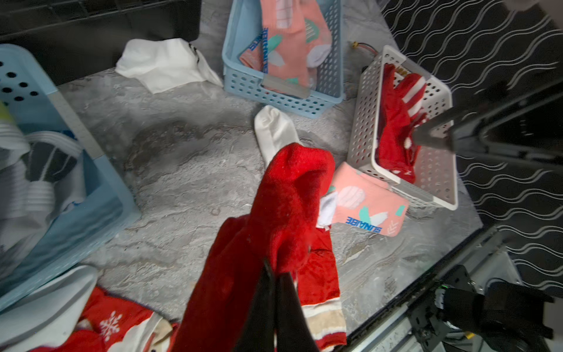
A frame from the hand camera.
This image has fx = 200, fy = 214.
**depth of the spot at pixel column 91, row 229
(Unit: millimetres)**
About 244 mm

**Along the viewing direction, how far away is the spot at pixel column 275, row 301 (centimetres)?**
About 7.2 cm

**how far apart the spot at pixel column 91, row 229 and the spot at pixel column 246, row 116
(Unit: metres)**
About 0.267 m

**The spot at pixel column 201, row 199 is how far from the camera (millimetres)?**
About 301 mm

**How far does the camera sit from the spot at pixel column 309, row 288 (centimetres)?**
About 31.1 cm

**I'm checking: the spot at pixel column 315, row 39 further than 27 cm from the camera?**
Yep

